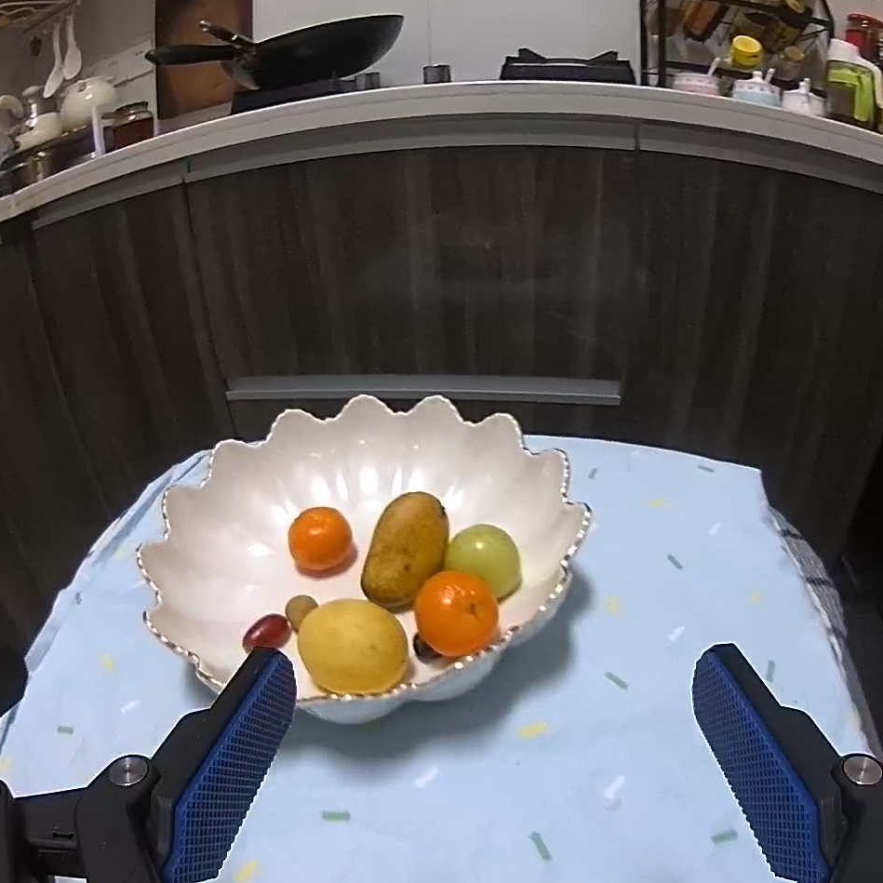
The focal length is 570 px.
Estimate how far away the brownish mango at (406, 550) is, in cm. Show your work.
Physical size ≈ 4.7 cm
Opposite edges: (371, 539), (443, 562)
Size in the image = √((443 - 371)² + (562 - 539)²) = 76 px
Depth = focal length · physical size / size in the image = 570 · 4.7 / 76 = 35.2 cm
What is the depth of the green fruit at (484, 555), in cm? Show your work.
Physical size ≈ 5.0 cm
Opposite edges: (452, 537), (522, 578)
Size in the image = √((522 - 452)² + (578 - 537)²) = 81 px
Depth = focal length · physical size / size in the image = 570 · 5.0 / 81 = 35.2 cm
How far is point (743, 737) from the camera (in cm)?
8.6
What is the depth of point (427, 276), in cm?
68.3
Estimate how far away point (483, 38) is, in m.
0.902
